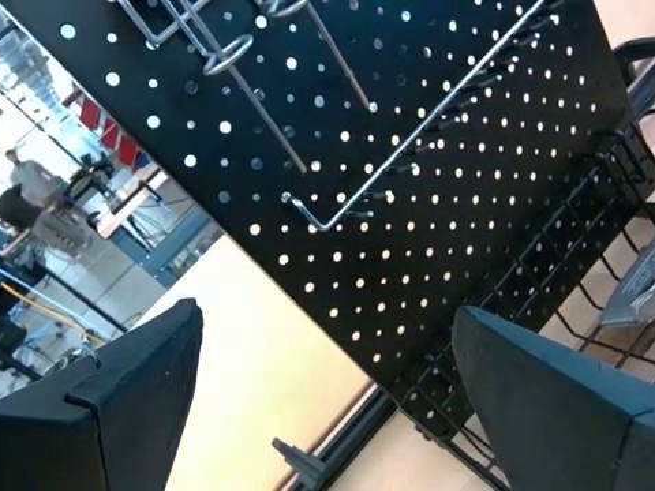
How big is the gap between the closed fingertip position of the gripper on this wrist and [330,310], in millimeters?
169

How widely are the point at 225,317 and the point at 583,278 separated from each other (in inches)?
22.80

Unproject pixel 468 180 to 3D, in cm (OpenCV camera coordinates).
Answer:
(9.6, -4.4, 31.2)

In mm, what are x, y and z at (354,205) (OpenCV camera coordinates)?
(15, -24, 268)

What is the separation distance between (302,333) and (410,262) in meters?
0.354

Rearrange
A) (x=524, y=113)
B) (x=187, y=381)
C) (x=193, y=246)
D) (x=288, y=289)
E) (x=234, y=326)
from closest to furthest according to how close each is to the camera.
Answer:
(x=187, y=381) → (x=288, y=289) → (x=524, y=113) → (x=234, y=326) → (x=193, y=246)

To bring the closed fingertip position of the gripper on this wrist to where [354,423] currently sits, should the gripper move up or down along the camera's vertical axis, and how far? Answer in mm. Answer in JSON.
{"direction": "down", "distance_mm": 154}

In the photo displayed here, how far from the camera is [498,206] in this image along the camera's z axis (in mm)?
330

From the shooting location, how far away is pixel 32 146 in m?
3.277

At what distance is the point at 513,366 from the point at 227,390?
0.608 metres

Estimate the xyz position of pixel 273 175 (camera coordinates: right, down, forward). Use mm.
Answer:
(-30, -38, 239)

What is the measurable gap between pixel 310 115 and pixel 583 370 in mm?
199

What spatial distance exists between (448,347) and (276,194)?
169mm

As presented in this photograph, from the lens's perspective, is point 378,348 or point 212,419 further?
point 212,419

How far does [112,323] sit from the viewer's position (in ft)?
8.844

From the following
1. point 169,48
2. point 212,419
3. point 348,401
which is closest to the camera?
point 169,48

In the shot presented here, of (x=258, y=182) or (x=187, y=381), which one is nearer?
(x=187, y=381)

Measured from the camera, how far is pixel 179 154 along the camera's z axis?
0.213 metres

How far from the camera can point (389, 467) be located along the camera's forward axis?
0.400 meters

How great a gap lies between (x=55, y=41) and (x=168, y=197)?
2.288m

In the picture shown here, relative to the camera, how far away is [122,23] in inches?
7.50

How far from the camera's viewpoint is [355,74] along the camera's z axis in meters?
0.252

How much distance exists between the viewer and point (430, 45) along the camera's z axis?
27.3 centimetres

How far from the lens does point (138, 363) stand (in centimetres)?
7.0

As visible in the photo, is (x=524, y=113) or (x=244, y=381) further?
(x=244, y=381)

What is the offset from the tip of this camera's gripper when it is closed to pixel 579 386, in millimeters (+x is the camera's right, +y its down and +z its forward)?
(37, 1, -40)

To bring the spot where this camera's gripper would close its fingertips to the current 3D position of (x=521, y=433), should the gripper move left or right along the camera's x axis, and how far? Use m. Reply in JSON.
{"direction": "right", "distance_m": 0.035}
